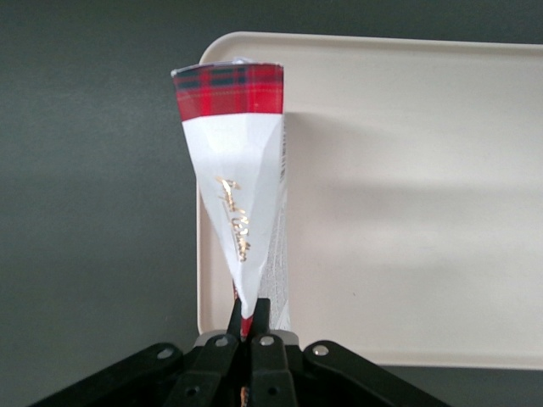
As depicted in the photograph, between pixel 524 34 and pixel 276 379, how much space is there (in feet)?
1.008

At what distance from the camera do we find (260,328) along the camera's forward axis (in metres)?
0.129

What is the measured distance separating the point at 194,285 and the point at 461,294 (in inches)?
9.24

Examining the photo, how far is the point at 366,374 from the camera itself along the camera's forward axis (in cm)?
9.6

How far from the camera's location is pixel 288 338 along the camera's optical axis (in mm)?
136

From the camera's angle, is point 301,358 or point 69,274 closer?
point 301,358

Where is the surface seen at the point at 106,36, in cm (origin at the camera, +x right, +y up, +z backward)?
(-12.9, 13.2, -25.2)

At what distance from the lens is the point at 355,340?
0.295 meters

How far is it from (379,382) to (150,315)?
252 mm

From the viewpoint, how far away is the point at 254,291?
0.430ft

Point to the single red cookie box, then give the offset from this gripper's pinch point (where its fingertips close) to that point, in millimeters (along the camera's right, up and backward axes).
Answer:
(239, 170), offset (-1, 67, 37)

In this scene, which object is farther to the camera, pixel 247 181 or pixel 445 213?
pixel 445 213

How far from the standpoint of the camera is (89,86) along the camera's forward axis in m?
0.259

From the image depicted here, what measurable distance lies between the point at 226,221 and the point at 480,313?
0.274 metres

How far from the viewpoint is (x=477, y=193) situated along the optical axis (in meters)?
0.271

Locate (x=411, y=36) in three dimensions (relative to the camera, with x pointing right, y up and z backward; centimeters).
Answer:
(10.6, 13.2, -25.1)

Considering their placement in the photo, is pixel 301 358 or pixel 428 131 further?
pixel 428 131

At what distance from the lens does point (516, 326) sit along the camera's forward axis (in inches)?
11.51
